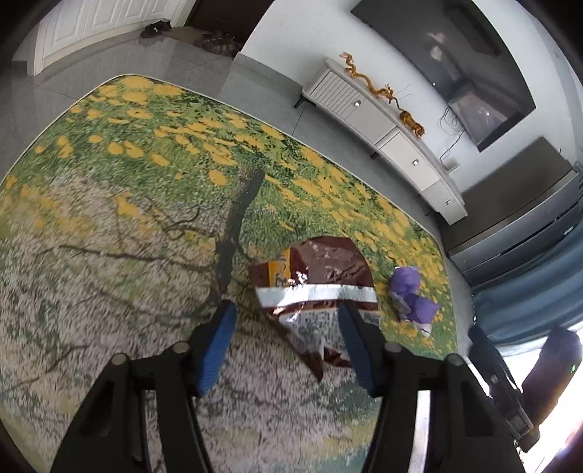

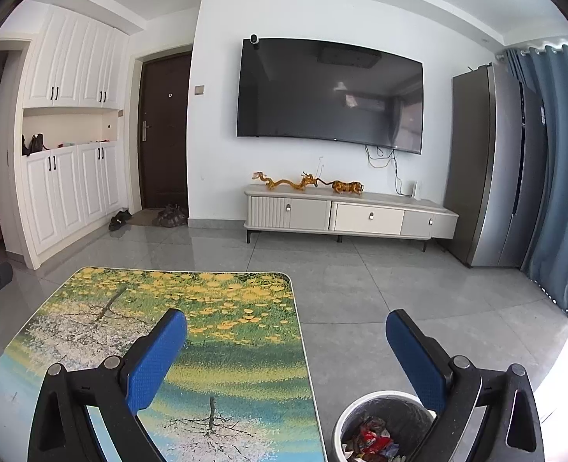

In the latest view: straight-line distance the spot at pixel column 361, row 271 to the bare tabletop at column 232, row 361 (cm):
133.7
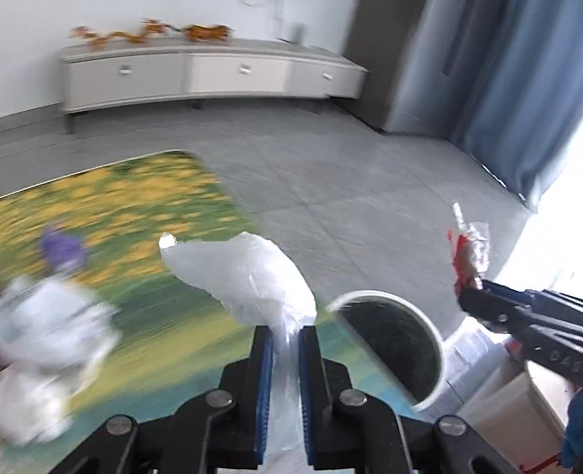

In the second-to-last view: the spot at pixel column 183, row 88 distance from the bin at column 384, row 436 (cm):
315.6
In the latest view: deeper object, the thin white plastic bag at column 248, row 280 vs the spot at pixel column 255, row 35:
spot at pixel column 255, row 35
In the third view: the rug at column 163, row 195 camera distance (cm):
36.2
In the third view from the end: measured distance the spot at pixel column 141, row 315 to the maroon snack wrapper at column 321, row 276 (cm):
10.6
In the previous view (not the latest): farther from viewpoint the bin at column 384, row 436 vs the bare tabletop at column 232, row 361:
bin
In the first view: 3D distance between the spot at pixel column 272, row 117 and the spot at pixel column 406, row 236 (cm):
110.5
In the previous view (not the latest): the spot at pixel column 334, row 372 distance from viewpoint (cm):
75.9
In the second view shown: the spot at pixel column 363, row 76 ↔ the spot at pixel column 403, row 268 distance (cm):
154.1
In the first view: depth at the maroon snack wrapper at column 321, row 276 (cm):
13.1
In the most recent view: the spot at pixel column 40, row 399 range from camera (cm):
14.3
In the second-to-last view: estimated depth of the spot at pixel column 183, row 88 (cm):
222.8
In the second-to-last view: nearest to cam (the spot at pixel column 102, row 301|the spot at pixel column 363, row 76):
spot at pixel column 102, row 301
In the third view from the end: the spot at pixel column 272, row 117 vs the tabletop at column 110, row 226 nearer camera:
tabletop at column 110, row 226
